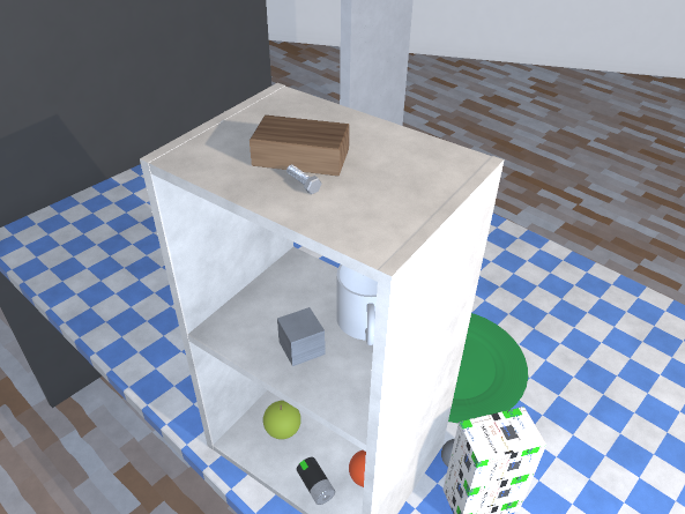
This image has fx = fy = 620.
Which object has the greater depth, the battery at column 315, row 481 or the block at column 300, row 336?
A: the block
B: the battery
B
Estimate the distance from the camera to the box at column 492, row 466.
A: 52.3 centimetres
B: 34.4 centimetres
C: 79.5 centimetres
D: 120.7 centimetres
C
Would pixel column 511, row 339 be farther from the viewpoint than the bolt at column 303, row 178?
A: No
B: Yes
B
I'd like the distance from the camera to pixel column 310, row 207.
A: 21.9 centimetres
B: 57.8 centimetres
C: 13.5 centimetres
D: 35.6 centimetres
B
Give me the direct distance from pixel column 62, row 131 to the battery at column 315, row 481.
A: 47.1 centimetres
B: 10.4 centimetres
C: 22.1 centimetres
D: 100.4 centimetres
D
